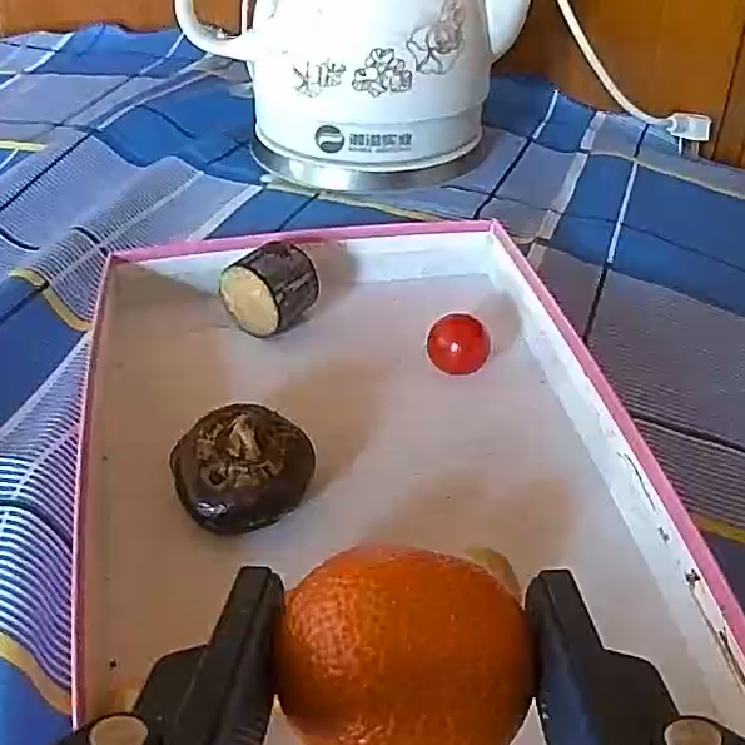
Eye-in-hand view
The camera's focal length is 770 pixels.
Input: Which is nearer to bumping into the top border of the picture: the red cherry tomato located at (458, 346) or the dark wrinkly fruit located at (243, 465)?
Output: The red cherry tomato
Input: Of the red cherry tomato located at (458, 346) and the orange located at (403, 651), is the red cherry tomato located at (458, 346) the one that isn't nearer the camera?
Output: Yes
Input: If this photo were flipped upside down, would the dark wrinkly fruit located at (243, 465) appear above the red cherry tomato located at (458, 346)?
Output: Yes
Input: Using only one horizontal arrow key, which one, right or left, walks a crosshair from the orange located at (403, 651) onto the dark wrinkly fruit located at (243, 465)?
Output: Left
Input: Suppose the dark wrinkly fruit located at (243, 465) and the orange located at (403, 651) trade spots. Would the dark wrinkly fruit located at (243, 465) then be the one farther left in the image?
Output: No
